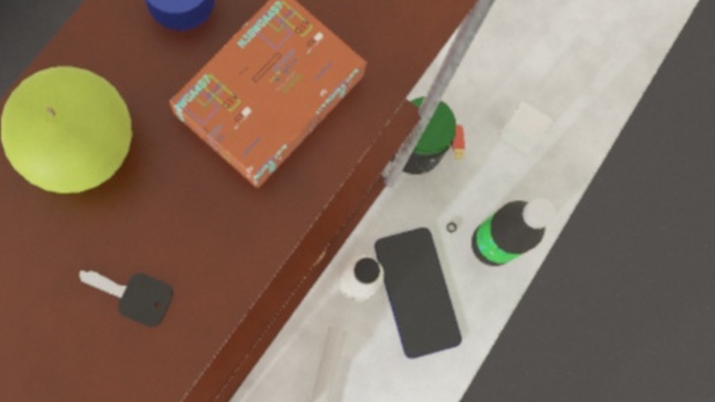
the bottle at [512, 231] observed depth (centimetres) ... 106.2
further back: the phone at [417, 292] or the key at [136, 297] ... phone
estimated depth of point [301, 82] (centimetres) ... 55.2
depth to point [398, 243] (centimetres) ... 121.2
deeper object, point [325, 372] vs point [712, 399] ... point [712, 399]
